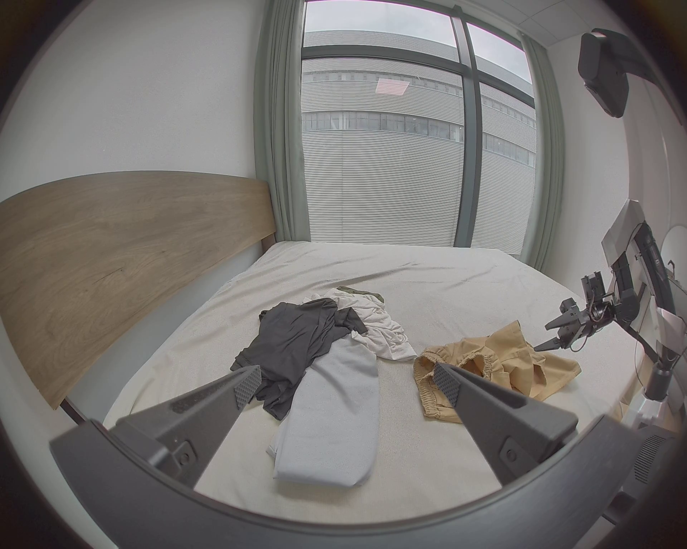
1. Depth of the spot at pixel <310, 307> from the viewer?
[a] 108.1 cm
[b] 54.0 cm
[b] 54.0 cm
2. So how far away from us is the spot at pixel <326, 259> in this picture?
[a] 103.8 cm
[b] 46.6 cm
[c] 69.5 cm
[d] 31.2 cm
[a] 103.8 cm
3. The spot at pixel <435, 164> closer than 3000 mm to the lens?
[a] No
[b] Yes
[b] Yes
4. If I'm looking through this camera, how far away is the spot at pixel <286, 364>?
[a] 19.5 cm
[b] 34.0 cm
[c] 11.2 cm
[b] 34.0 cm
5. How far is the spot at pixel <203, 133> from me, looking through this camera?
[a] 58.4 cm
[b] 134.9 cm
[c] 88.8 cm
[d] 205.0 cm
[a] 58.4 cm
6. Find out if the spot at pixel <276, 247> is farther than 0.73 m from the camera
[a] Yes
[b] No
[a] Yes
